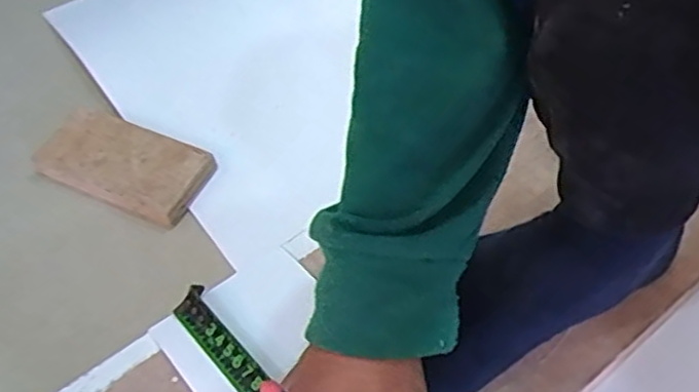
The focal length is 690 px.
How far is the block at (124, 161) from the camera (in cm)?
54.7
